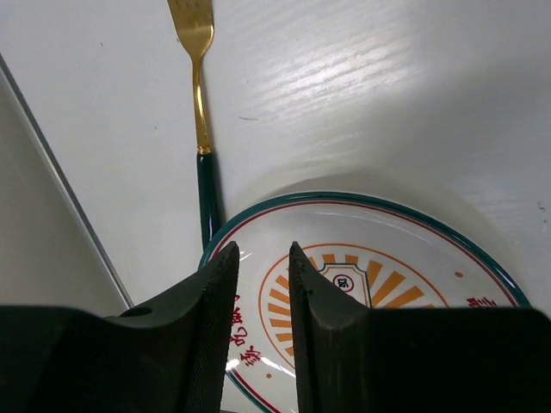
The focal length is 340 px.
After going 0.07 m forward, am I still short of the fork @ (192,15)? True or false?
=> true
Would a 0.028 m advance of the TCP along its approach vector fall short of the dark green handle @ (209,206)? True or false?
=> true
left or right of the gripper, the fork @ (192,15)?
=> left
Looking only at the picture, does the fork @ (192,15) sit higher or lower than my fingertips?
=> higher
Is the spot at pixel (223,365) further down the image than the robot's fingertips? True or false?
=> true
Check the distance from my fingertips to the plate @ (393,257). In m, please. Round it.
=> 0.08 m
